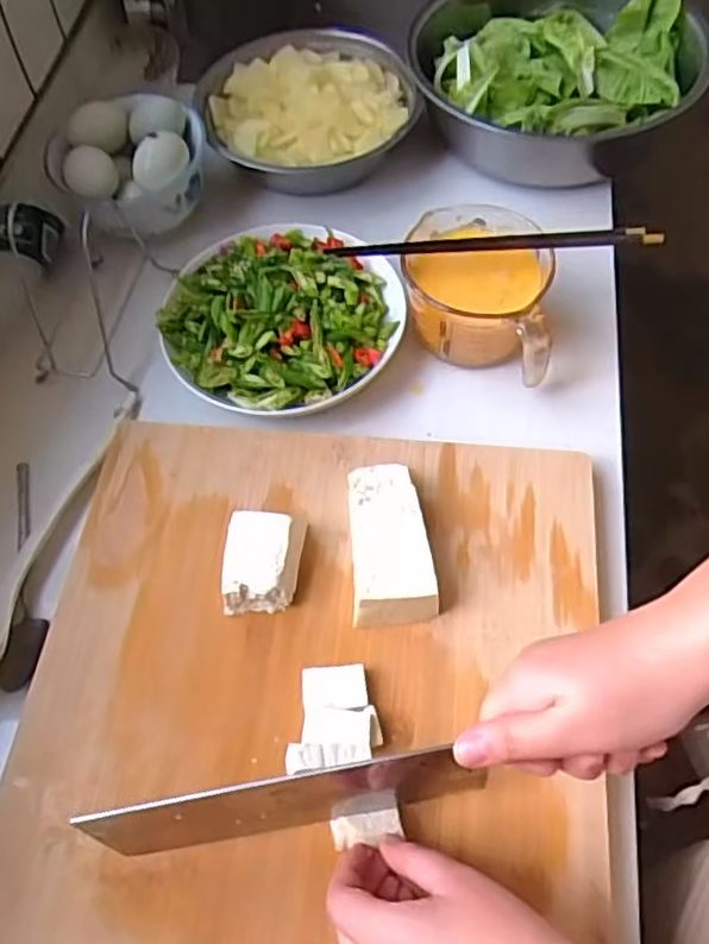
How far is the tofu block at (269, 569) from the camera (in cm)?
50.6
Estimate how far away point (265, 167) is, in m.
0.70
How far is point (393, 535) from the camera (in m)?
0.50
